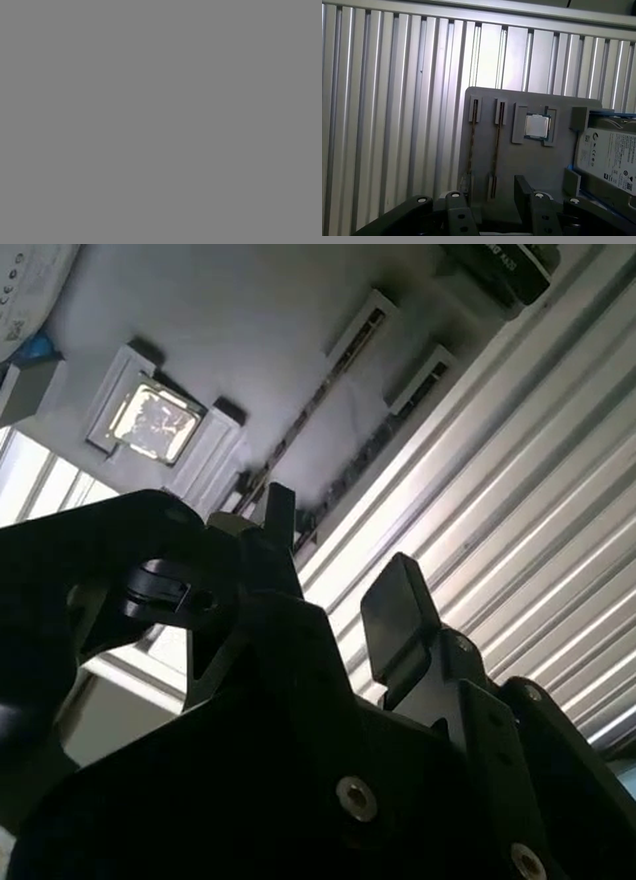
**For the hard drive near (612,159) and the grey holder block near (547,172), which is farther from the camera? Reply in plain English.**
Ranking the hard drive near (612,159) and the grey holder block near (547,172) by depth, the farther comes out as the grey holder block.

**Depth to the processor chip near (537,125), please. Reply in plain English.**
From the look of it, the processor chip near (537,125) is 27.7 cm from the camera.

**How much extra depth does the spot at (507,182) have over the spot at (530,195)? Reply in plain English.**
Seen from the camera, the spot at (507,182) lies further off than the spot at (530,195) by about 17.6 cm.

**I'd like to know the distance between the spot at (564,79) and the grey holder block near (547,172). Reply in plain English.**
The actual distance between the spot at (564,79) and the grey holder block near (547,172) is close to 14.3 cm.

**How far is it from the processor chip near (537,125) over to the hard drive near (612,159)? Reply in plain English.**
Between the processor chip near (537,125) and the hard drive near (612,159), the distance is 9.7 cm.

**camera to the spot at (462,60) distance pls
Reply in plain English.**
From the look of it, the spot at (462,60) is 28.4 cm from the camera.

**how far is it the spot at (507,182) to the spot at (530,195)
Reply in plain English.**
distance from the spot at (507,182) to the spot at (530,195) is roughly 18.3 cm

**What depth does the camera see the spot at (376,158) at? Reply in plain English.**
The range from the camera to the spot at (376,158) is 28.8 cm.

